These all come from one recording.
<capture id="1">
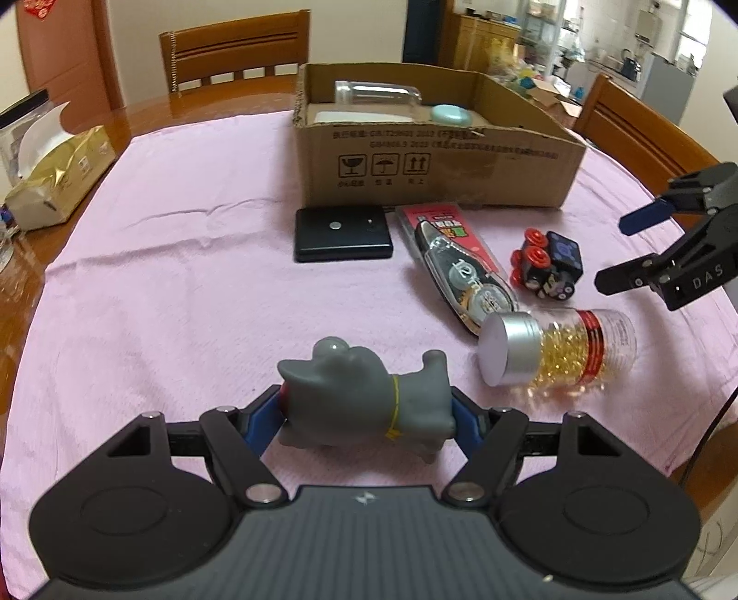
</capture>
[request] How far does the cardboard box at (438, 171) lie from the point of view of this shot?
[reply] 0.249m
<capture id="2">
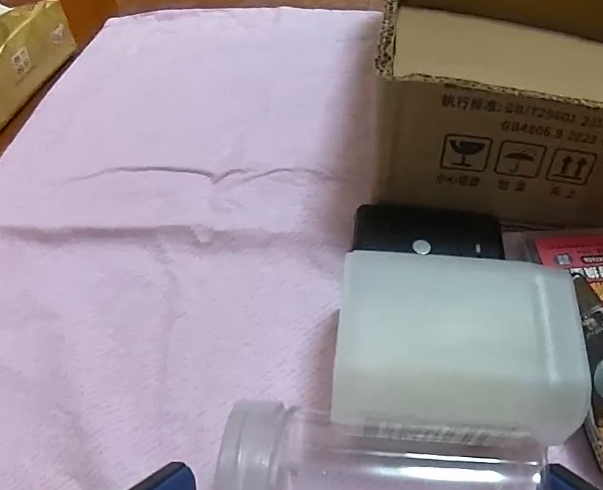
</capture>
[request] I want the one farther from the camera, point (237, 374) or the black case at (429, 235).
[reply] the black case at (429, 235)
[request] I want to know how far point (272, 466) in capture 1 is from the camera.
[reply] 0.150m
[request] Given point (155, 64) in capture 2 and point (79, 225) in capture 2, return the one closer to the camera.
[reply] point (79, 225) in capture 2
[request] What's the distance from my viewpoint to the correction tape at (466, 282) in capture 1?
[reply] 0.201m
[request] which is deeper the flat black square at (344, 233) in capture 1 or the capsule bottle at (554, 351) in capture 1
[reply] the flat black square
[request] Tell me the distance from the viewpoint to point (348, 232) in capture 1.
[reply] 0.241m
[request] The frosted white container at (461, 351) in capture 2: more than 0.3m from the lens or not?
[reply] no
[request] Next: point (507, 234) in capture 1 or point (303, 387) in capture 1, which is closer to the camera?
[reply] point (303, 387) in capture 1
